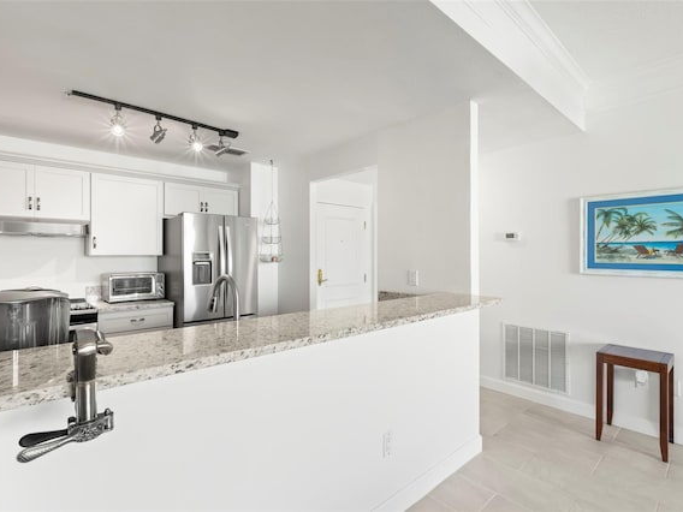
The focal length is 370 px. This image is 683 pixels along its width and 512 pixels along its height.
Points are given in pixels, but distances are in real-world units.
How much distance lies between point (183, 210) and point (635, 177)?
4.06 meters

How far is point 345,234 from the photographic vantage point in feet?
15.6

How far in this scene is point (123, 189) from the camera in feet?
11.5

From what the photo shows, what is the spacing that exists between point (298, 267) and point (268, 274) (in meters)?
0.47

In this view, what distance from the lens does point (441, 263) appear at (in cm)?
262

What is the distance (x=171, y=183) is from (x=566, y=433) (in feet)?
13.7

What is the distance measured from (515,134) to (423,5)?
1.91 meters

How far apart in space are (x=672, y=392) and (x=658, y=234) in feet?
3.67

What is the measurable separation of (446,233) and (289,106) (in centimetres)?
142

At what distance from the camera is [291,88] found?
90.1 inches

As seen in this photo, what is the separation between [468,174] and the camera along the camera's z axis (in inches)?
96.9

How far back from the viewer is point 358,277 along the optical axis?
497 centimetres

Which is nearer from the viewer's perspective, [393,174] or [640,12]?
[640,12]

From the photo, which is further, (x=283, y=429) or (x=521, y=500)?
(x=521, y=500)

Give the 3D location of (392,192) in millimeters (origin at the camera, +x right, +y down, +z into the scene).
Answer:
(402, -501, 2924)

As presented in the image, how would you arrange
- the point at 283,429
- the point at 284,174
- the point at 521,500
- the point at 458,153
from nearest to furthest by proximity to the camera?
the point at 283,429, the point at 521,500, the point at 458,153, the point at 284,174

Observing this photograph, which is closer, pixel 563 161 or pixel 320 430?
pixel 320 430

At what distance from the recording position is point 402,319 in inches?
62.6

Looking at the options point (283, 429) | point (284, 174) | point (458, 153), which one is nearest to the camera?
point (283, 429)

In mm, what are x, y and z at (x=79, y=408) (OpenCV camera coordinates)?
(-545, 316, 745)

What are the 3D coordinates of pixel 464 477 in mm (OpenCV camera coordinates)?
(729, 1317, 2202)

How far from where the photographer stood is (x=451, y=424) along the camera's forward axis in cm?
225

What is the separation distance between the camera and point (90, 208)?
3350 millimetres
